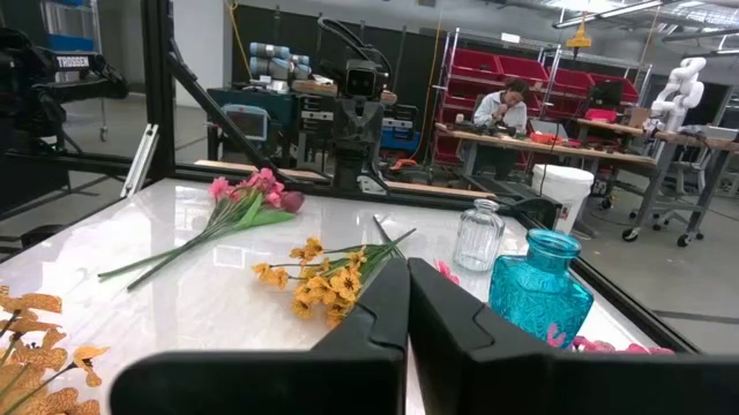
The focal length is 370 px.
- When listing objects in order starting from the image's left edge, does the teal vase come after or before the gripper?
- after
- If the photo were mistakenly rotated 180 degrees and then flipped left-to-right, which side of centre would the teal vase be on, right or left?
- right
